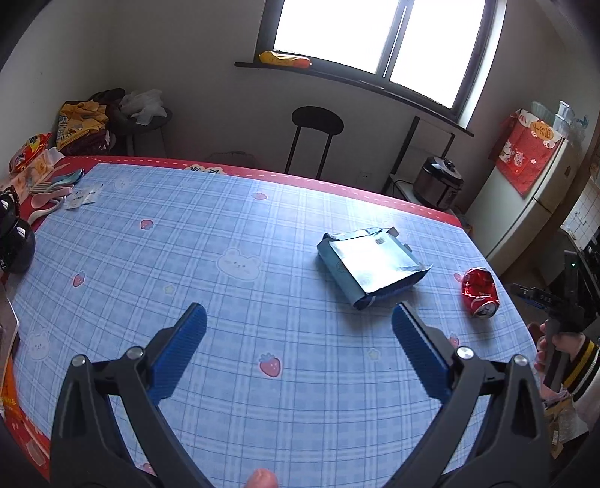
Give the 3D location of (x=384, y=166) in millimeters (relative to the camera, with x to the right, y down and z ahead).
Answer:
(546, -487, 1380)

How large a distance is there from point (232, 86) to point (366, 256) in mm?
1073

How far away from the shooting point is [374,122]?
1.16 metres

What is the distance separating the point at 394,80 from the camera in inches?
42.51

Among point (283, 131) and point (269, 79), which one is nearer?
point (269, 79)

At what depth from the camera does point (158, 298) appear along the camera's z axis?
0.26m

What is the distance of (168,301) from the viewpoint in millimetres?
261

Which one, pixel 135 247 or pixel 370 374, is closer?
pixel 370 374

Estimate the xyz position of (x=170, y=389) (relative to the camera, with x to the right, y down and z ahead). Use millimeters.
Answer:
(-49, 55, 63)

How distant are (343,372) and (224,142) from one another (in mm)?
1246

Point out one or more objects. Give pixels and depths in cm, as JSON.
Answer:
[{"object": "blue packet", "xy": [369, 268], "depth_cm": 32.9}]

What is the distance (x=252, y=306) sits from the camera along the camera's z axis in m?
0.29

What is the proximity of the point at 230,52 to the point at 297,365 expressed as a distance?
1.22 m

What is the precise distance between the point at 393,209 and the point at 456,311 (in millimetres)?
278

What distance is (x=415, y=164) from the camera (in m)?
1.36

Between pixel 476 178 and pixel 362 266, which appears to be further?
pixel 476 178

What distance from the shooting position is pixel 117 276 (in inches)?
10.22

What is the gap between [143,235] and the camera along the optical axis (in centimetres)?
32.2
